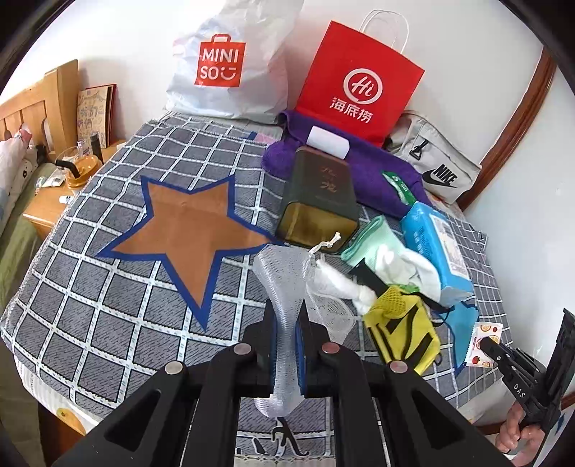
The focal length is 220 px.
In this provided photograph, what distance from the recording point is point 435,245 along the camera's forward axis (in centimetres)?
26.2

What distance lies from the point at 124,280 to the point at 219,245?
0.104 metres

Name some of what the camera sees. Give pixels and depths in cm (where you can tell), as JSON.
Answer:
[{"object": "white Miniso bag", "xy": [223, 61]}, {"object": "white mesh pouch", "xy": [284, 273]}, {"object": "wooden nightstand", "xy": [54, 201]}, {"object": "dark green tin", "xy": [320, 201], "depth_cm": 21.4}, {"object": "red paper bag", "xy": [359, 83], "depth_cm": 34.4}]

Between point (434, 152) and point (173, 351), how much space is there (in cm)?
65.2

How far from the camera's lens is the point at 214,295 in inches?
7.44

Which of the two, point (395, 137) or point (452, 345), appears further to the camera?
point (395, 137)

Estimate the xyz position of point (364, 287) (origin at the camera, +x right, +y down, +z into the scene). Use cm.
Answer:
(8.6, 4.0, 22.3)

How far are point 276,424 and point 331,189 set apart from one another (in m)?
0.235

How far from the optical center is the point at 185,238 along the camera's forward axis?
211 mm

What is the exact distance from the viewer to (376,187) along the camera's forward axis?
1.279ft

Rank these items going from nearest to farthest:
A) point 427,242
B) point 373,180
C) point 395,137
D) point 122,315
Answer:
point 122,315 → point 427,242 → point 373,180 → point 395,137

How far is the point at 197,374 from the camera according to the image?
0.064 m

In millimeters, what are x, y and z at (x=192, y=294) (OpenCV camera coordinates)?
(-82, 40, 183)

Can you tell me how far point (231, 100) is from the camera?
1.083 ft

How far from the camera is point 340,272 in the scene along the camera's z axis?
9.88 inches

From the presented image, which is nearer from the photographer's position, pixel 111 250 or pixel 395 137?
pixel 111 250

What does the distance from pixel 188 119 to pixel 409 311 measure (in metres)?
0.466

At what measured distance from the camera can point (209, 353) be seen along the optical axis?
0.526 feet
